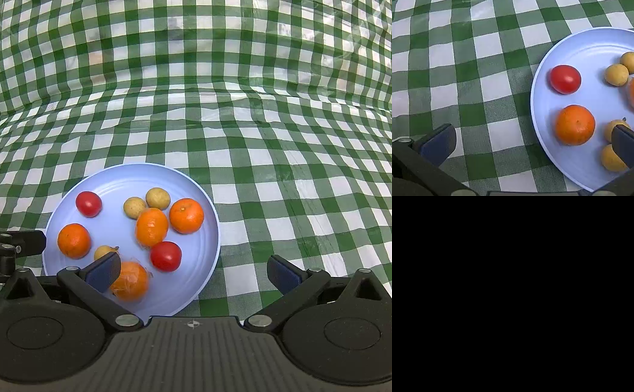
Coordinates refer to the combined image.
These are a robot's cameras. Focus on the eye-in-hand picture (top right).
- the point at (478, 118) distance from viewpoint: 254 millimetres
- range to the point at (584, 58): 268 millimetres
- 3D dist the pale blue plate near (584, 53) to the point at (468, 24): 155 millimetres
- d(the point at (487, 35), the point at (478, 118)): 111 millimetres
